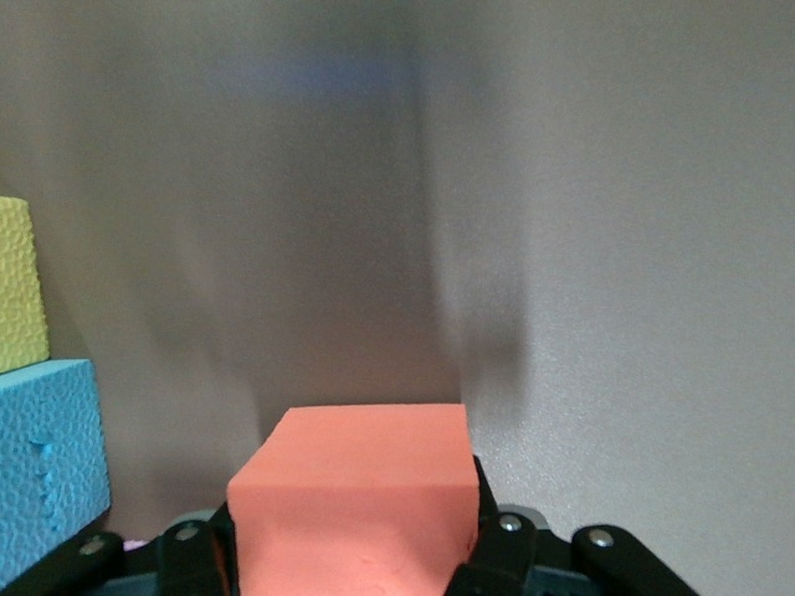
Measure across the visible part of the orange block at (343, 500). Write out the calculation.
Real span ≈ 5.9 cm
Opposite edges: (227, 500), (477, 500)
Span in the image = 477 − 227 = 250 px
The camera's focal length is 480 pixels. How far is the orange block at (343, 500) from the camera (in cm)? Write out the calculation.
Distance = focal length × real span / span in the image = 480 × 5.9 / 250 = 11.3 cm
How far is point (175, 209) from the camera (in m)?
0.172
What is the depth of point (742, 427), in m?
0.168
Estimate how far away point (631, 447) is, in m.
0.171
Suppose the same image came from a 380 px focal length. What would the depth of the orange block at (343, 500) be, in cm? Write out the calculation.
Distance = focal length × real span / span in the image = 380 × 5.9 / 250 = 9.0 cm
